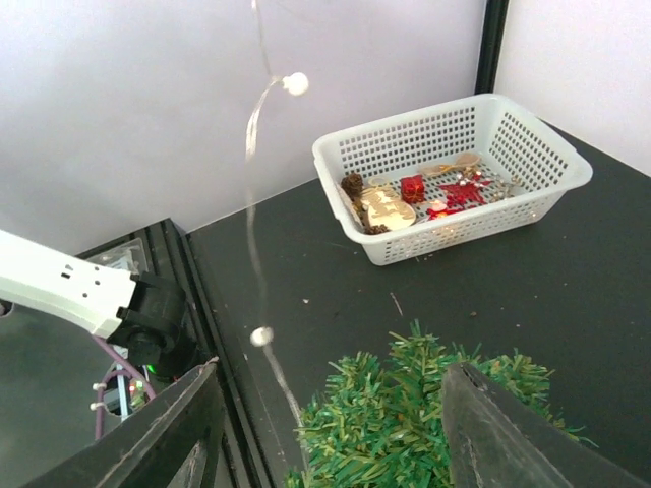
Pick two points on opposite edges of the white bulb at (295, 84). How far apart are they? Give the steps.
Actual size: about 4.6 cm
Edge pixels: (284, 89), (308, 80)
Size in the image = sqrt((308 - 284)^2 + (89 - 80)^2) = 26 px
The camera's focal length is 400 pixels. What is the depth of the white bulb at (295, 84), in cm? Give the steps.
Depth = focal length * actual size / size in the image = 400 * 4.6 / 26 = 70.8 cm
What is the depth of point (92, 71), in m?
0.56
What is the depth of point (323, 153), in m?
0.67
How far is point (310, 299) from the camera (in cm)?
58.5
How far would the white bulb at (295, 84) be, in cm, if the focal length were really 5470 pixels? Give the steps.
Depth = focal length * actual size / size in the image = 5470 * 4.6 / 26 = 967.8 cm
